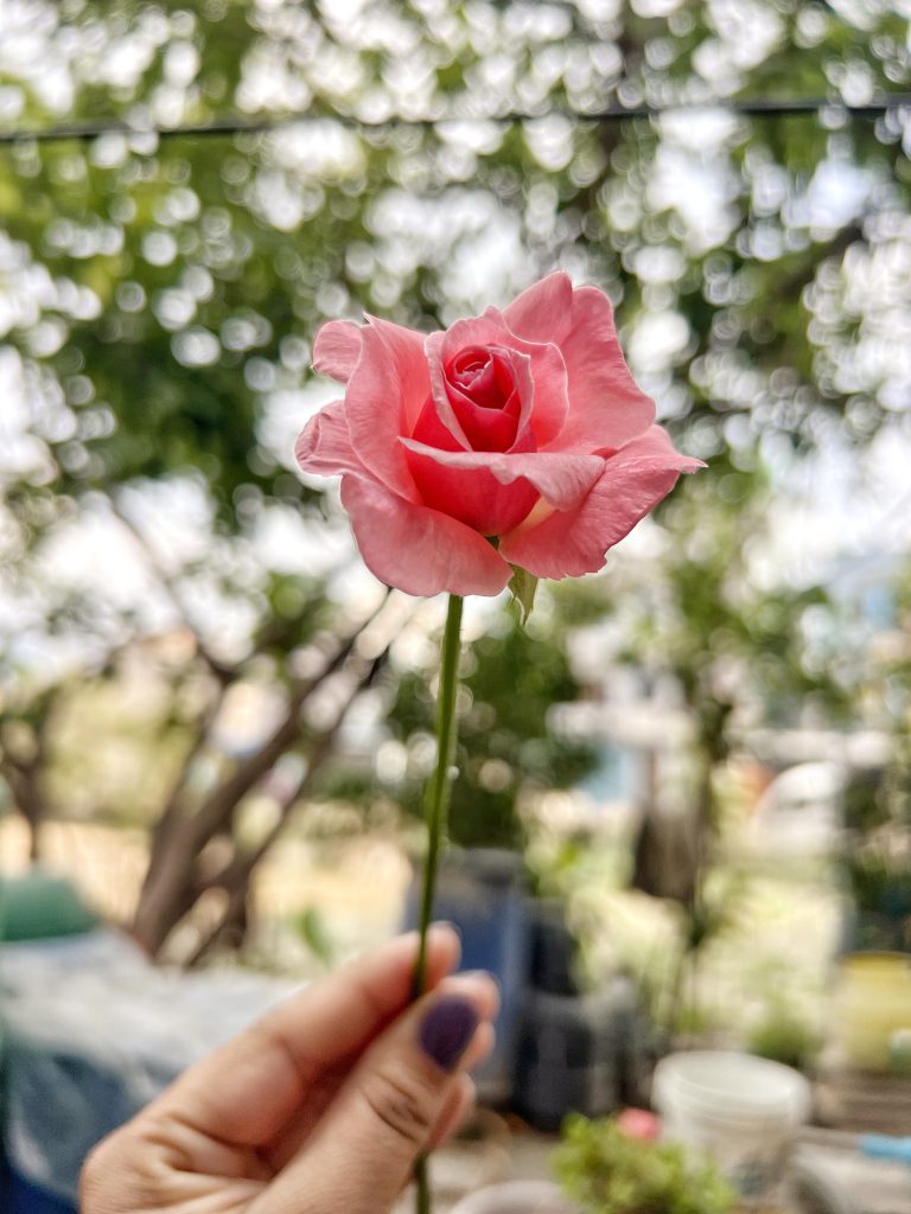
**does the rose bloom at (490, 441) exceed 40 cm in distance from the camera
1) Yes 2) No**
2)

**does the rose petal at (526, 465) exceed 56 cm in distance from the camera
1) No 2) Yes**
1)

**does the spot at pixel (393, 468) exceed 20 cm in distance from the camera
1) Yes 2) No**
1)

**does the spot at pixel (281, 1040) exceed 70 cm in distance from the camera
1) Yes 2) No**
2)

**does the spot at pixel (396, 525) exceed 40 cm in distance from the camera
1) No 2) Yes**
1)

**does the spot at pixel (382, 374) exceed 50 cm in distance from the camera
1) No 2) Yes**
1)

